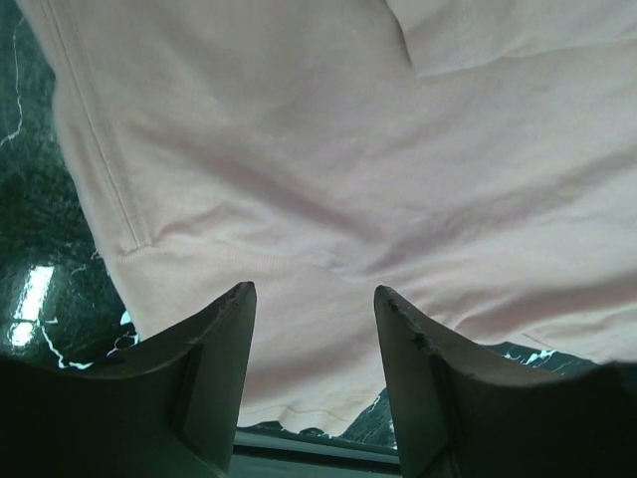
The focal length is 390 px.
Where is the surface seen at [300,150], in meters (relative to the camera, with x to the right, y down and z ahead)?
(-0.009, -0.043, 0.181)

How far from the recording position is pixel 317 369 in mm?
281

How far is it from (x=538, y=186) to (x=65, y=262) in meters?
0.257

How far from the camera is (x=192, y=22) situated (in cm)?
14.4

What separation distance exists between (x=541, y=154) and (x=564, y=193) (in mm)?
36

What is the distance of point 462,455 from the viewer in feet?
0.214

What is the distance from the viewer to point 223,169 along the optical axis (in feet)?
0.590

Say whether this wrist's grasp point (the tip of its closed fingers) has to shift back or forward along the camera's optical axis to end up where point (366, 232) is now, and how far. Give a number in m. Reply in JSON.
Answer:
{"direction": "forward", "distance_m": 0.067}

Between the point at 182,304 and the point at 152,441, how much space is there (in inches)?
6.58

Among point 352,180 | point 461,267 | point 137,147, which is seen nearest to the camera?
point 137,147

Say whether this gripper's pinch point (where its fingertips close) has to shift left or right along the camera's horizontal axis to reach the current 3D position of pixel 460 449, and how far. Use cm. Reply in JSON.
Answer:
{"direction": "right", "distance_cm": 2.5}

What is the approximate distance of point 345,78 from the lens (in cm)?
16.6

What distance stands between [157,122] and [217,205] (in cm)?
4.6

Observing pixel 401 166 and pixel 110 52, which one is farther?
pixel 401 166

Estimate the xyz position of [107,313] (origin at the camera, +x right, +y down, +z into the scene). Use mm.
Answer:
(-119, 40, 217)

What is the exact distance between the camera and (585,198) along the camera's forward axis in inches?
9.02

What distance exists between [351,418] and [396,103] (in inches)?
10.38

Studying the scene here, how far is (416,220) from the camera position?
217mm

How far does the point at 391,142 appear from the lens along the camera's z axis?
0.614ft

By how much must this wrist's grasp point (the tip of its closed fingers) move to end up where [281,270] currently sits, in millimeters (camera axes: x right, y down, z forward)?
(-20, -4, 72)

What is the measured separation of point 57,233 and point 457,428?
0.194 metres

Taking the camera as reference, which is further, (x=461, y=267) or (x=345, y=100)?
(x=461, y=267)

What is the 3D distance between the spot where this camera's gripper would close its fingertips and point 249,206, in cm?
6.7

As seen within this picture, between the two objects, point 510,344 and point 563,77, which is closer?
point 563,77

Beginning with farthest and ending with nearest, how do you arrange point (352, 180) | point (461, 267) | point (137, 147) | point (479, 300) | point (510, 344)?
point (510, 344) → point (479, 300) → point (461, 267) → point (352, 180) → point (137, 147)

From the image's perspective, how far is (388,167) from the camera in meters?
0.195

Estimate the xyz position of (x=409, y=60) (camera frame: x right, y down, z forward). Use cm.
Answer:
(3.9, -7.9, 16.6)
